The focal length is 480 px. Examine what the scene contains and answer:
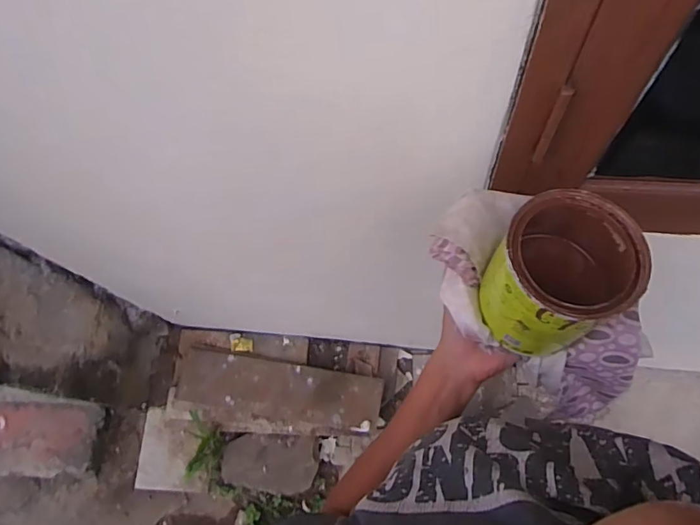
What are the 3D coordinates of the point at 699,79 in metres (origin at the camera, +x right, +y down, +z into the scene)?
(1.034, -0.541, 1.358)

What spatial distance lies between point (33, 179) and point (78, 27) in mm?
321

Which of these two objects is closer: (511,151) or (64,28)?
(511,151)

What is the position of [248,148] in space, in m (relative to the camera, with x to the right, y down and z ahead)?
(-0.292, -0.330, 1.420)

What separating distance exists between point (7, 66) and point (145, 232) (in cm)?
47.2

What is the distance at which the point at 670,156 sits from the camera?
144.7 cm

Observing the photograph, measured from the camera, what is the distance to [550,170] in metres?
0.516

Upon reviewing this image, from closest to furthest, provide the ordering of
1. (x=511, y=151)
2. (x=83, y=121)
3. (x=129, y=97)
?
(x=511, y=151), (x=83, y=121), (x=129, y=97)

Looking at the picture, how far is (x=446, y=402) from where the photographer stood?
17.80 inches

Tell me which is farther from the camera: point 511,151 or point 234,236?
point 234,236

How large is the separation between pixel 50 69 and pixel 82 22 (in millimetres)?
116

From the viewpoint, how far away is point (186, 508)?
4.804ft

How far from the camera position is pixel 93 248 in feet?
3.856

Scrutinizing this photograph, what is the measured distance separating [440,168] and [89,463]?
1.384 meters

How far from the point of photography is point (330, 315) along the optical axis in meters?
1.717

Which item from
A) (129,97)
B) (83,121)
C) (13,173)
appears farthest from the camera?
(129,97)

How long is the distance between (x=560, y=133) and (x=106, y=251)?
109.6 cm

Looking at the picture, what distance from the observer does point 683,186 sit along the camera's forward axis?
53.0cm

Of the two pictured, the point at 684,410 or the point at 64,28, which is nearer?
the point at 64,28

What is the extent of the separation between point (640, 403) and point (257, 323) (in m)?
1.187

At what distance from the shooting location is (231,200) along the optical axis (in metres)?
1.441

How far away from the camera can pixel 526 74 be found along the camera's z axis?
0.405 meters

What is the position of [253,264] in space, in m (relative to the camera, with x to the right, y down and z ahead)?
(-0.302, 0.007, 1.552)
